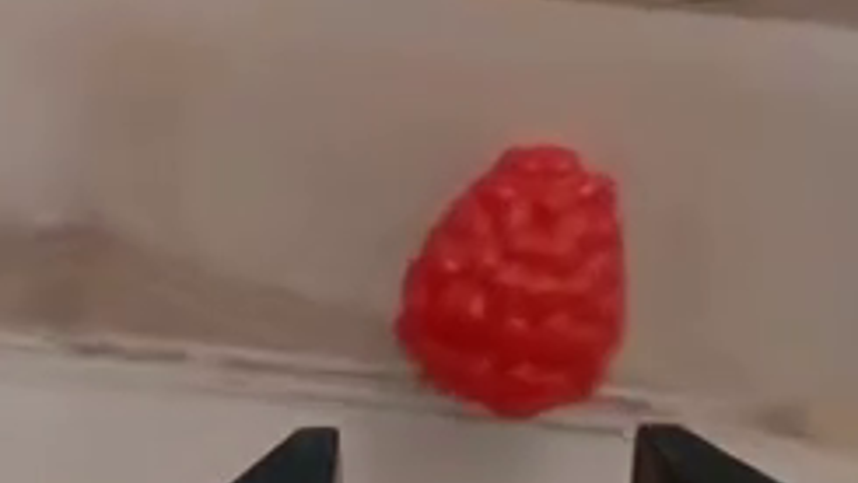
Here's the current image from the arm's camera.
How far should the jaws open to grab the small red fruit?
2.2 centimetres
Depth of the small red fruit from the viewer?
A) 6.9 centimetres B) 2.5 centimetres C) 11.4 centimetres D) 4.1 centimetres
C
